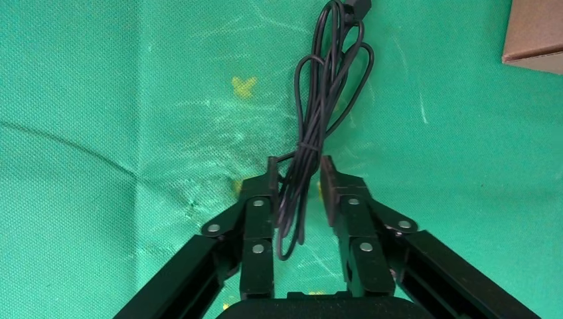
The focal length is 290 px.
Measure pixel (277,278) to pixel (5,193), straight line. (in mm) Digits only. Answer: 153
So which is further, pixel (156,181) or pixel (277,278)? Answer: pixel (277,278)
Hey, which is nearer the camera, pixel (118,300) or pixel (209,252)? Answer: pixel (209,252)
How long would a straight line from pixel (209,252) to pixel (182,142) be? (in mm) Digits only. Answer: 88
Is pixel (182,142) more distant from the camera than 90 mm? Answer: yes
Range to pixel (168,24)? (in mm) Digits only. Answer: 147
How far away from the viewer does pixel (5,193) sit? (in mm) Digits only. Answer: 141
